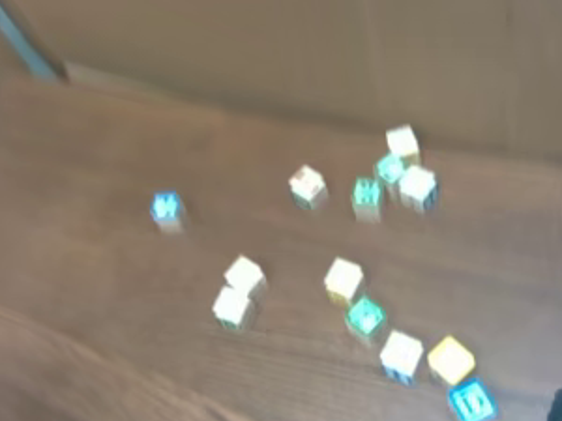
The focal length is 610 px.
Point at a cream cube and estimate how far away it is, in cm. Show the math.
Position in the image: (401, 354)
Edges: (392, 377), (412, 337)
Size in the image = sqrt((412 - 392)^2 + (377 - 337)^2) = 45 px
True size ≈ 4.0 cm
Depth = focal length * true size / size in the image = 610 * 4.0 / 45 = 54.2 cm
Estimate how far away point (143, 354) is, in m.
0.66
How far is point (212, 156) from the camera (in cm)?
81.9
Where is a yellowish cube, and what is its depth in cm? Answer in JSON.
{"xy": [450, 362], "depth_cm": 53.1}
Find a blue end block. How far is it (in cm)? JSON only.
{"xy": [473, 403], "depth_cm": 50.6}
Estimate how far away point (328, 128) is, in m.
0.79
